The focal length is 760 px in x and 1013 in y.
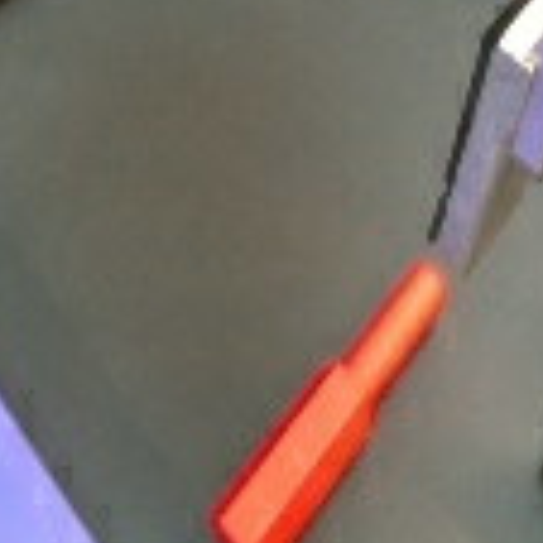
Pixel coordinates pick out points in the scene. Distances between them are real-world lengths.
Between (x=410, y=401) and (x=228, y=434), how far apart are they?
0.063 m

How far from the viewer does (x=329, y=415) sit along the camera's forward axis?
0.779ft

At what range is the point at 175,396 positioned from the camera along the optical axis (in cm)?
26.1

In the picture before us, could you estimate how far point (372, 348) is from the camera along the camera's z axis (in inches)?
9.90

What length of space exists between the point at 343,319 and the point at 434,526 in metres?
0.062

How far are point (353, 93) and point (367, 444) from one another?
12.0 cm

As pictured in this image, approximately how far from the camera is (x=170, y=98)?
318 mm

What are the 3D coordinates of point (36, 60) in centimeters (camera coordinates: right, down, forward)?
(-10.4, -7.0, 32.6)

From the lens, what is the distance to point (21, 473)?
0.629 feet

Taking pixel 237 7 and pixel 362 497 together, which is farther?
pixel 237 7

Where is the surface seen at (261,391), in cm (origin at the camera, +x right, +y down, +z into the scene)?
(-0.3, 3.1, 26.2)

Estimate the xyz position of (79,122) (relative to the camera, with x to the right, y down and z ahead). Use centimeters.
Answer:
(-8.1, -4.7, 31.1)

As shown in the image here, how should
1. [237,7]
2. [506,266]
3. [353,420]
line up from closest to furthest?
[353,420], [506,266], [237,7]

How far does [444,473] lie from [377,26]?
15.9cm

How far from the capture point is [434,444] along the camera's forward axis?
0.256 m

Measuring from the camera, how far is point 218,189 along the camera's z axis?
0.298 m

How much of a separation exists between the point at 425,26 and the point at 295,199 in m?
0.096

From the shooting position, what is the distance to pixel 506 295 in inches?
11.05

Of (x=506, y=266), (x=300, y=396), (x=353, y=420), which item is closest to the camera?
(x=353, y=420)

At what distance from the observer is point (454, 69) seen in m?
0.328

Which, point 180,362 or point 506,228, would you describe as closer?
point 180,362

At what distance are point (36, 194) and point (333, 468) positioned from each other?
0.472 feet
